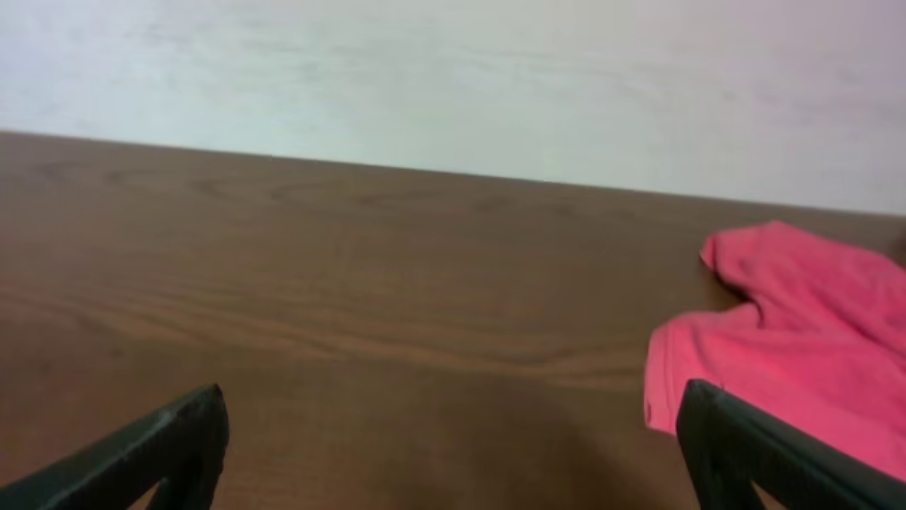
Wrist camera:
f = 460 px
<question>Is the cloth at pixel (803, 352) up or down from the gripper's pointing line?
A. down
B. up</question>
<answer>A.</answer>
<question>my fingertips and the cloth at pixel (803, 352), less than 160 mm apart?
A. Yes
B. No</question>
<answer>B.</answer>
